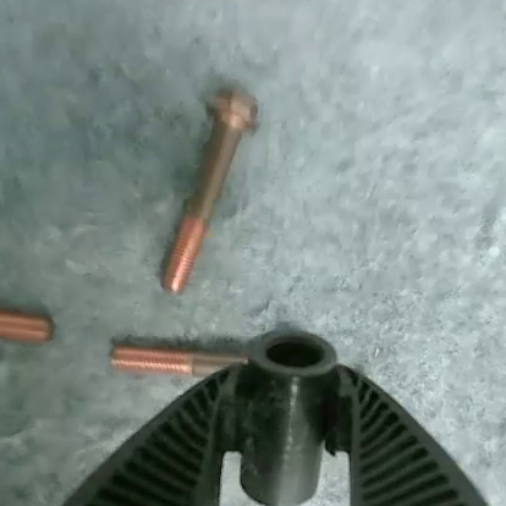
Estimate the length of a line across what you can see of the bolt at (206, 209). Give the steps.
Real span ≈ 7.2 cm
Edge pixels: (185, 285), (239, 93)
Span in pixels = √((239 - 185)² + (285 - 93)²) = 199 px
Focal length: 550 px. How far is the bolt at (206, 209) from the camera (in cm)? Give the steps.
Depth = focal length · real span / span in pixels = 550 · 7.2 / 199 = 19.9 cm
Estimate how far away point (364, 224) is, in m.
0.21
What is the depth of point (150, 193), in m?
0.21
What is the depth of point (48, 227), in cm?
20.3
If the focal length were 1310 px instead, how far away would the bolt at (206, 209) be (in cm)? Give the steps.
Depth = focal length · real span / span in pixels = 1310 · 7.2 / 199 = 47.4 cm
